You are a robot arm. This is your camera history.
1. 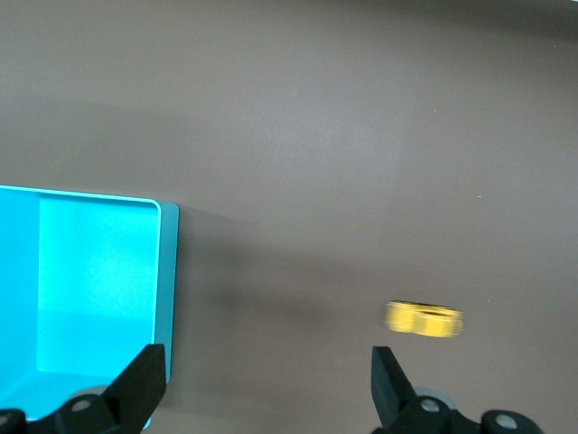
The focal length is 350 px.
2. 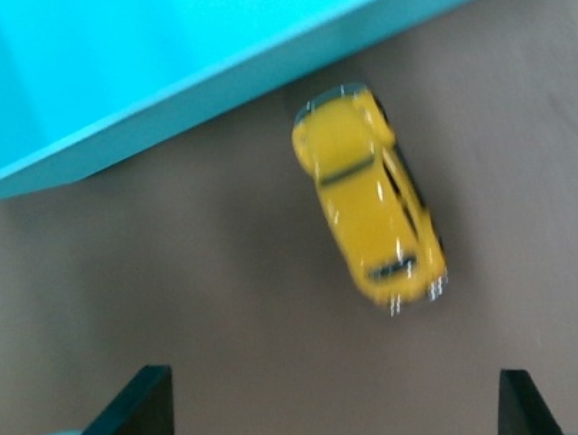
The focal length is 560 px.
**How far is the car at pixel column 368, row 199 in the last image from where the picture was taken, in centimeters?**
25.8 cm.

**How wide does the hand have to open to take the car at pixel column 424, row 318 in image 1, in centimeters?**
5.2 cm.

